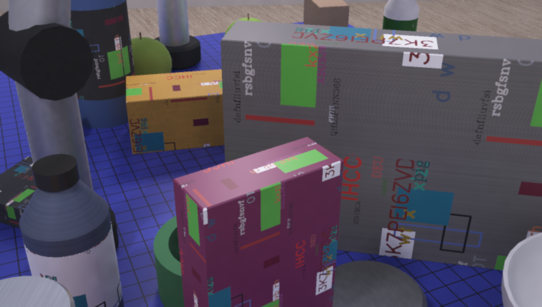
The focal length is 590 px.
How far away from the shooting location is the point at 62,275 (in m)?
0.423

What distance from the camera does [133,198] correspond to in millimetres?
628

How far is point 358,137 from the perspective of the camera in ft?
1.617

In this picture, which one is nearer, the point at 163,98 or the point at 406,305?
the point at 406,305

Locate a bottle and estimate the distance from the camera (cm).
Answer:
[71, 234], 41.0 cm

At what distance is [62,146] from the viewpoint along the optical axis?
477mm

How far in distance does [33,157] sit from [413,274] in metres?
0.341

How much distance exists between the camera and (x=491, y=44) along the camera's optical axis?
1.533 ft

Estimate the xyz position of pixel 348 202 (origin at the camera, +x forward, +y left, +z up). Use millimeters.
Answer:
(526, -69, -44)

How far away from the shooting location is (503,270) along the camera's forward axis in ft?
1.411

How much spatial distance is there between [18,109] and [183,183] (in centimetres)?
57.0

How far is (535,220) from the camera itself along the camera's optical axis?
1.640ft

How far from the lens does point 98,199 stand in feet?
1.426

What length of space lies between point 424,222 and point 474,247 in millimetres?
51

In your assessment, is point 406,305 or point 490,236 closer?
point 406,305

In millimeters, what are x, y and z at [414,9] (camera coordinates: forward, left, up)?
(924, -224, 224)

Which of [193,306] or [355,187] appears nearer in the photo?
[193,306]

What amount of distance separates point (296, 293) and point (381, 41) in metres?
0.212
